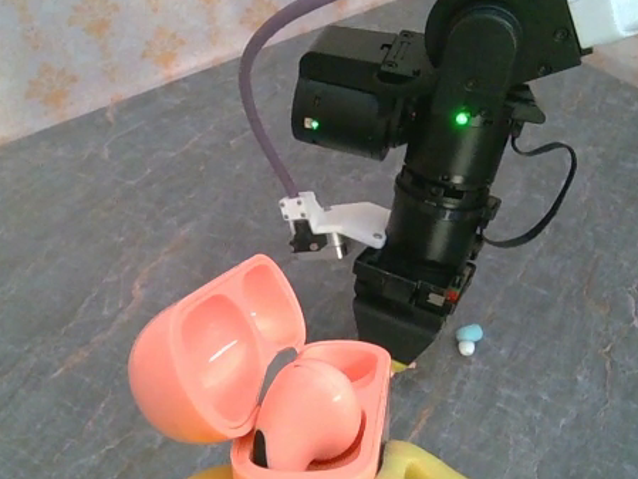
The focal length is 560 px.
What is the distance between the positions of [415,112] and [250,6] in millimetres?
490

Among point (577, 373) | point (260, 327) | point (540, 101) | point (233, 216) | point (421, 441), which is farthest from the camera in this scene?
point (540, 101)

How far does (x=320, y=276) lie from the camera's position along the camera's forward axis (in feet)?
1.62

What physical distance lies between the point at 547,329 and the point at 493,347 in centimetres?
5.2

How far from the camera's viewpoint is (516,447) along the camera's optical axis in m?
0.39

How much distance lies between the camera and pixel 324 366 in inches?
3.16

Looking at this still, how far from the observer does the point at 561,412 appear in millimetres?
410

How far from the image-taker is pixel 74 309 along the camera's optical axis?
1.503ft

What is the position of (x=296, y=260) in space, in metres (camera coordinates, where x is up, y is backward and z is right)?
(-0.020, -0.505, -0.021)

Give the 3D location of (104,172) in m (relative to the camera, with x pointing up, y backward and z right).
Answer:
(0.070, -0.581, -0.225)

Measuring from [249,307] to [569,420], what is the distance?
38.9cm

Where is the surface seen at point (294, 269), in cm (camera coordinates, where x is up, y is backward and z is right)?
(-2.7, -49.8, -2.2)

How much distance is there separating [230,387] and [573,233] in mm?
529

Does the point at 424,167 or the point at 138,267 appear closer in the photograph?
the point at 424,167

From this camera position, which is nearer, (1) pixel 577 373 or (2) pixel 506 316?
(1) pixel 577 373

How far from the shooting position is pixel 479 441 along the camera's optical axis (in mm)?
392

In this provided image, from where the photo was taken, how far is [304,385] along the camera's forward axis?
77mm

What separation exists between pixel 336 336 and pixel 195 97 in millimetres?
380

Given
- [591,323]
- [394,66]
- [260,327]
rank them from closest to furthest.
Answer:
[260,327] < [394,66] < [591,323]

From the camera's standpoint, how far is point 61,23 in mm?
598

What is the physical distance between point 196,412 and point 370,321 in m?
0.31

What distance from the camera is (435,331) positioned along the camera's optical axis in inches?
14.06
